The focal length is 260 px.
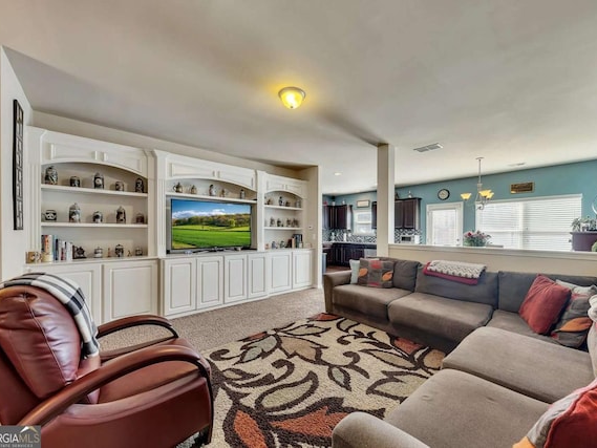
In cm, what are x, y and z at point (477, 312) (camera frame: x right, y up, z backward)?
(172, -84, -246)

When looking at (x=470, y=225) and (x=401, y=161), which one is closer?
(x=401, y=161)

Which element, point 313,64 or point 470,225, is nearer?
point 313,64

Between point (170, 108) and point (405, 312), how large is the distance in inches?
132

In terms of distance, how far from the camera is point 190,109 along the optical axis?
3.01m

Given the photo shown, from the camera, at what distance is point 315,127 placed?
3.44m

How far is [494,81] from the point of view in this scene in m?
2.31

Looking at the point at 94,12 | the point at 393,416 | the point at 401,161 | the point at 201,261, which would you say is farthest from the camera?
the point at 401,161

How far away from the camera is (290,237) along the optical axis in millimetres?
5755

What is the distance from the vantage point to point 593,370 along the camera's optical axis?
1399mm

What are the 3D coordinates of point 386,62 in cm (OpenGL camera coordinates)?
(71, 129, -208)

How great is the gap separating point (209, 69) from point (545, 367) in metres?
3.15

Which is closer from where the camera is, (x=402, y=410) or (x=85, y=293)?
(x=402, y=410)

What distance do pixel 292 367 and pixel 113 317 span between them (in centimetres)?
242

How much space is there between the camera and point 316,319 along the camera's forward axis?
11.5 feet

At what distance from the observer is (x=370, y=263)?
3.64 metres

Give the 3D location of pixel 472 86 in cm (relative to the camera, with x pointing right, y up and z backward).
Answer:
(164, 129, -240)

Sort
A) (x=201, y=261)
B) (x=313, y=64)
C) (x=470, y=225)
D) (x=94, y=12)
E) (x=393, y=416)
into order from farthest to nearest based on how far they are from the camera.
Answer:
(x=470, y=225) → (x=201, y=261) → (x=313, y=64) → (x=94, y=12) → (x=393, y=416)

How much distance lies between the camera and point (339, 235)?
978 cm

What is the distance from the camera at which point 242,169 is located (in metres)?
4.62

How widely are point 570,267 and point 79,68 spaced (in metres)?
4.84

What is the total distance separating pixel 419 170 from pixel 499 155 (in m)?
1.59

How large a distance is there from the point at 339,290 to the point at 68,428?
2.80 meters
